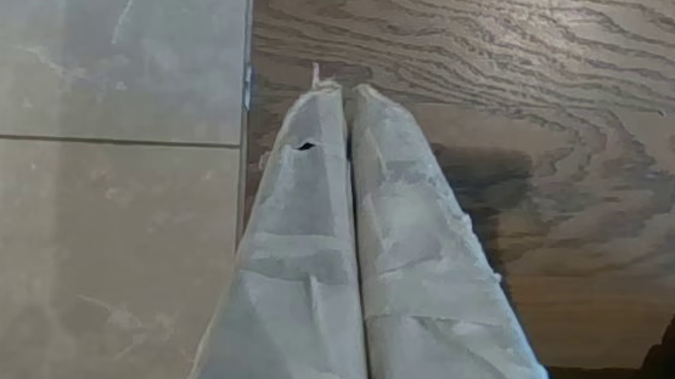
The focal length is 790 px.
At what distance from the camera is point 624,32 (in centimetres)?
61.0

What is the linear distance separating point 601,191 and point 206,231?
0.30 meters

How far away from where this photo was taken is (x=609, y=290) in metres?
0.62

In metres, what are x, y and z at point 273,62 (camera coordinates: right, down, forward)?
(-0.049, -0.099, 0.598)

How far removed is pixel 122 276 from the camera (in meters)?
0.59

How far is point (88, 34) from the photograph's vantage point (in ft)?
1.92

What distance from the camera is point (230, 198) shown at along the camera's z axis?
597 mm

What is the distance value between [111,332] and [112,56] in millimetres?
213

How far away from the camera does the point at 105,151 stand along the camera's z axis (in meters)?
0.59

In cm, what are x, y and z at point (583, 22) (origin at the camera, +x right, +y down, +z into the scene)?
(18.8, -12.9, 60.7)

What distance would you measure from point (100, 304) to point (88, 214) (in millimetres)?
70

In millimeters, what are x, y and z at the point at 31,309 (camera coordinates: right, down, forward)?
(-237, 93, 591)

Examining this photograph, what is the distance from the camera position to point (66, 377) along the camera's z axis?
59.6 cm

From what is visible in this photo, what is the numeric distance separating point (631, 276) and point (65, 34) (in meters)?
0.47

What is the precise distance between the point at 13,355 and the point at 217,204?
19.7 centimetres

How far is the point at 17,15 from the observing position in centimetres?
58.0

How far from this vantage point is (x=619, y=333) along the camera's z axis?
2.049ft

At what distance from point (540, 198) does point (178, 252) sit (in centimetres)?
28.2
